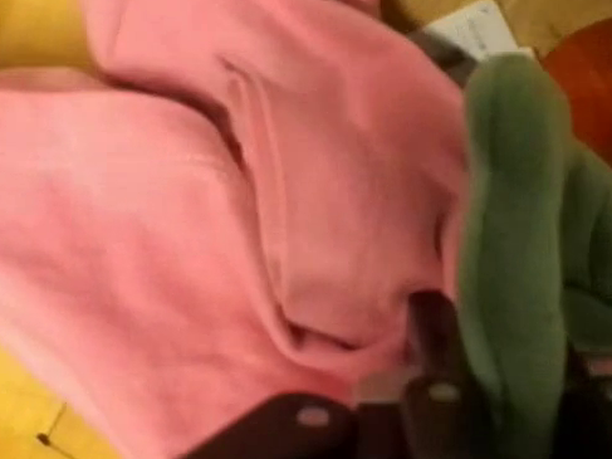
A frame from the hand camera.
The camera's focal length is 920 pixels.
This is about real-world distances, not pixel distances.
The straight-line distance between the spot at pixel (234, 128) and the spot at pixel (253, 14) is 2.8 centimeters.
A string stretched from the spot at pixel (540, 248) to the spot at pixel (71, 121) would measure 13.6 centimeters.
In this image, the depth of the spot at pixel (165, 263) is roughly 23.5 centimeters.
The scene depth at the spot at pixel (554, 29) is 25.5 centimeters.
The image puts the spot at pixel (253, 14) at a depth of 22.5 centimeters.
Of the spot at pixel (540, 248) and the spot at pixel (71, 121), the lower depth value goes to the spot at pixel (540, 248).
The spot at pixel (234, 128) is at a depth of 22.6 centimeters.
